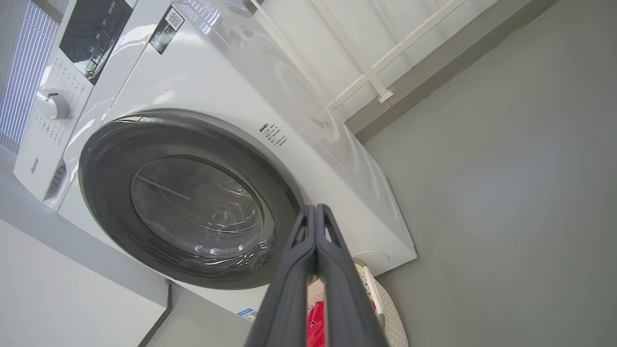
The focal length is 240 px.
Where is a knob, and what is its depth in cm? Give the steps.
Position in the image: (53, 103)
Edges: (51, 89), (51, 120)
Size in pixels = 120 - 89 = 31 px
Real size ≈ 5.6 cm
Distance = focal length · real size / size in pixels = 240 · 5.6 / 31 = 43.4 cm
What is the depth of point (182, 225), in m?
0.612
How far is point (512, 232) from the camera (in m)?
0.462
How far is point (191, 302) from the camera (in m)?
1.331
